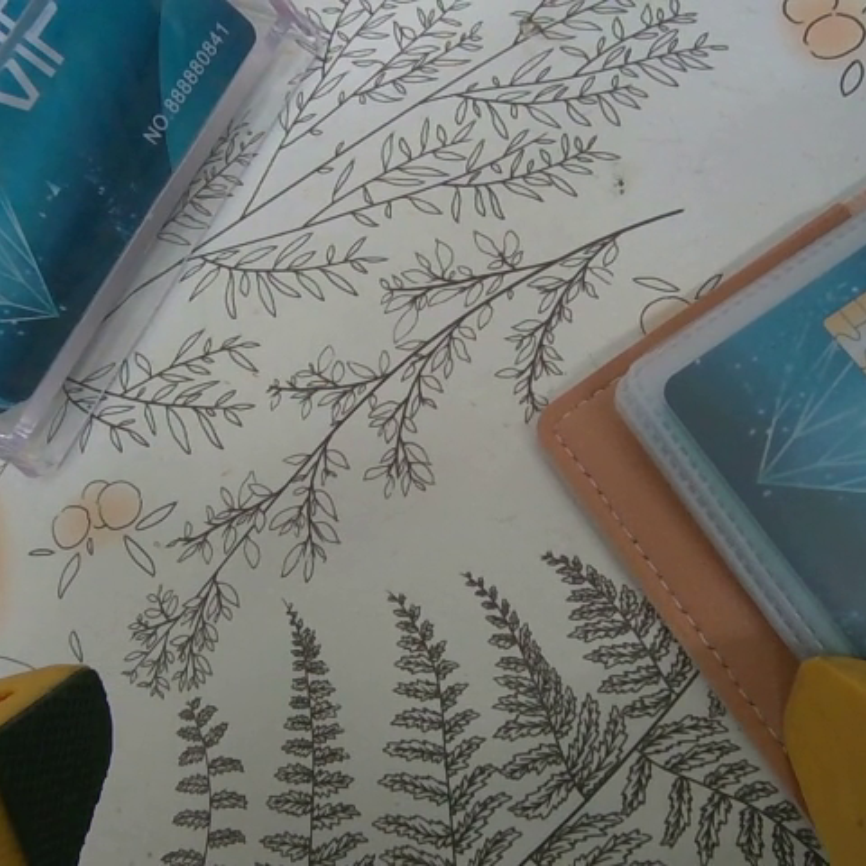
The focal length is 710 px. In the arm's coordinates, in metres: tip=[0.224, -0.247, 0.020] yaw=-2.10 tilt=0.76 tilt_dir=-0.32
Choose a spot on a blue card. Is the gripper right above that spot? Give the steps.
Blue card: pixel (850, 423)
Going straight down, the gripper lands at: (468, 690)
Gap right in the image ≈ 0.056 m
Gap up in the image ≈ 0.035 m
Image right, in the arm's axes = (cos(yaw), sin(yaw)) = (cos(-2.10), sin(-2.10)) = (-0.505, -0.863)
Image up, in the arm's axes = (-sin(yaw), cos(yaw)) = (0.863, -0.505)
Move = gap right × image right + gap up × image up = 0.056 × (-0.505, -0.863) + 0.035 × (0.863, -0.505) = (0.002, -0.066) m
New position = tip + move = (0.224, -0.247) + (0.002, -0.066) = (0.226, -0.313) m
Distance to move = √(0.002² + (-0.066)²) = 0.066 m
Lined up (within 0.02 m)? 0.066 ≥ 0.02, so no
